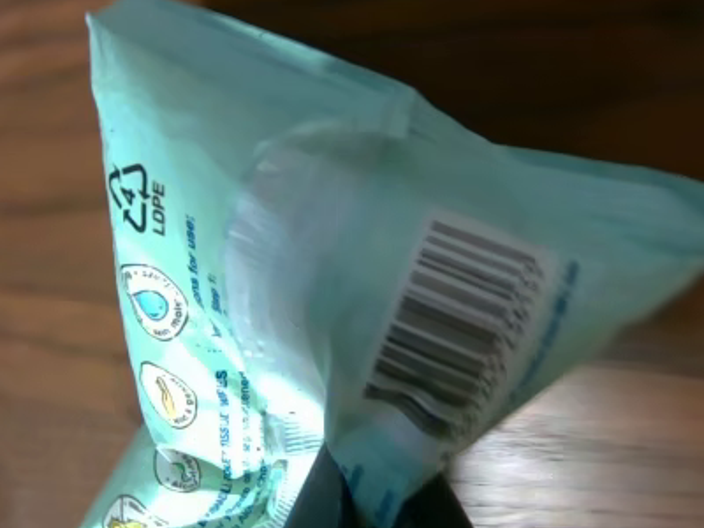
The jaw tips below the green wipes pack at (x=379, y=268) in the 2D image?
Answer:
Yes.
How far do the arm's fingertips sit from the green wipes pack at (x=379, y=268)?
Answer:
Approximately 40 mm.
